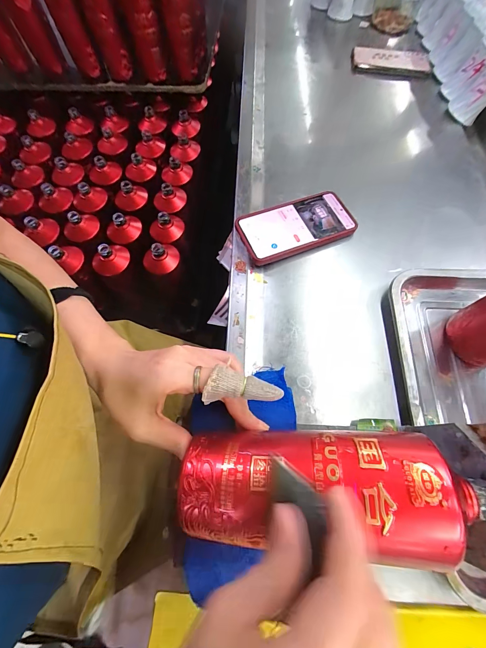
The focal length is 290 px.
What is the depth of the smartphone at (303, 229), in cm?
41.7
